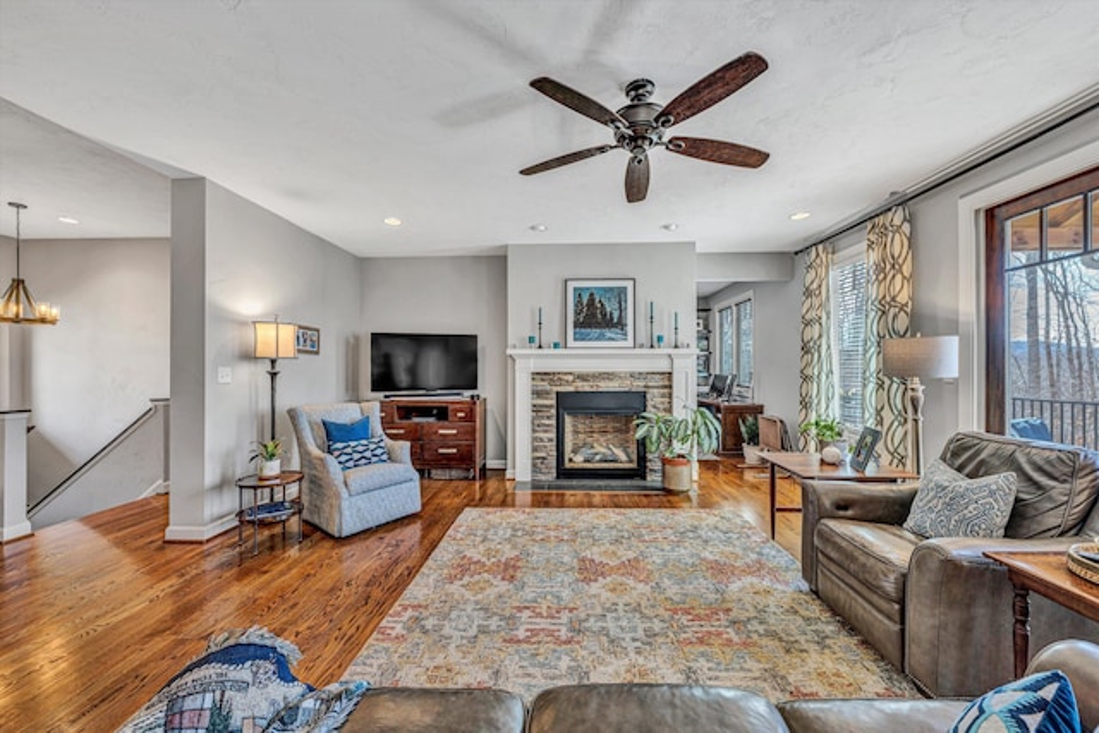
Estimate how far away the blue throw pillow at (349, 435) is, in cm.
376.0
